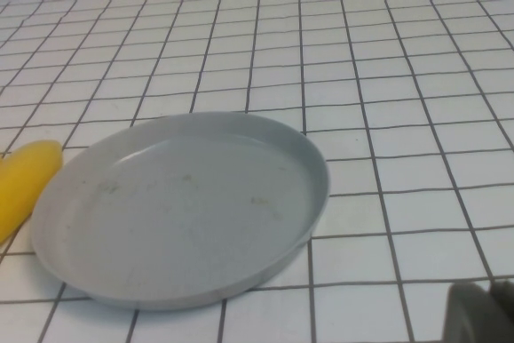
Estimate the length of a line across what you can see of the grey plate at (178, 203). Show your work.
Real size: about 17.7 cm
Edge pixels: (30, 230), (328, 193)
Apparent size = sqrt((328 - 30)^2 + (230 - 193)^2) = 300 px
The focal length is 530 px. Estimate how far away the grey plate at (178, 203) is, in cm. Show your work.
Distance = focal length * real size / apparent size = 530 * 17.7 / 300 = 31.3 cm
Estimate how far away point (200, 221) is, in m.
0.33
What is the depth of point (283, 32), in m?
0.54
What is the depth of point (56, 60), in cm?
53.2
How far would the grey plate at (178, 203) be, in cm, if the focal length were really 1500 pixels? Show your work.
Distance = focal length * real size / apparent size = 1500 * 17.7 / 300 = 88.5 cm
